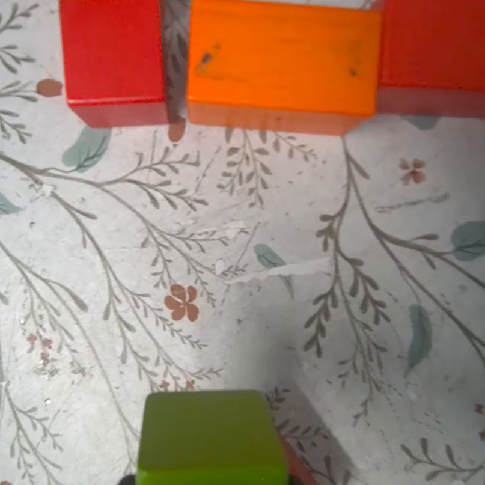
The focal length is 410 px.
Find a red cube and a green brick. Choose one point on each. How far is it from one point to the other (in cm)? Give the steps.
Red cube: at (110, 28), depth ≈ 12.2 cm
Green brick: at (211, 459), depth ≈ 7.9 cm
Gap in the image plane ≈ 10.7 cm
Depth gap = 12.2 − 7.9 = 4.3 cm
Distance = √(gap in the image plane² + depth gap²) = √(10.7² + 4.3²) = 11.5 cm
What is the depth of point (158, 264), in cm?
15.8
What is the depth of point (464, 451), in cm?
16.9
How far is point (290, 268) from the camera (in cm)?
16.0
